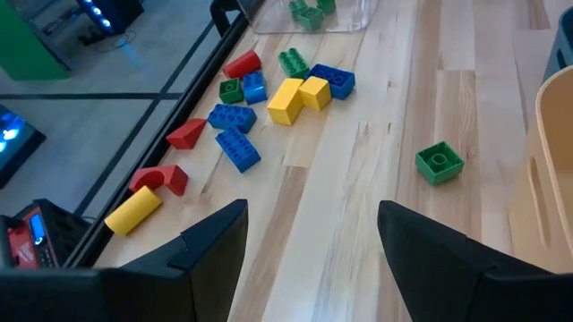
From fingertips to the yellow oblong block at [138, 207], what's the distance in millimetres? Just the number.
308
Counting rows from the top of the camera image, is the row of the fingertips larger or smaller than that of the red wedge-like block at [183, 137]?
Larger
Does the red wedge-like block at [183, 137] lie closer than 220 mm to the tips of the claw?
No
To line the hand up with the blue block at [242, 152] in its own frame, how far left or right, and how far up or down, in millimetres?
left by 69 and down by 55
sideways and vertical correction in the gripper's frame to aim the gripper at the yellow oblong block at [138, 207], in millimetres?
left by 193 and down by 113
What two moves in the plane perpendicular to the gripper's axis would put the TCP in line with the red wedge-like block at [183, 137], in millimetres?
left by 157 and down by 47
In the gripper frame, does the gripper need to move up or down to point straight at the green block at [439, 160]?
down
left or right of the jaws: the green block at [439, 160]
right
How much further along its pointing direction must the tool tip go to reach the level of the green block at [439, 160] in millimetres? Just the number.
177
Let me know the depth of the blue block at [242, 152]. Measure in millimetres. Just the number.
360
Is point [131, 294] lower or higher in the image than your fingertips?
Lower
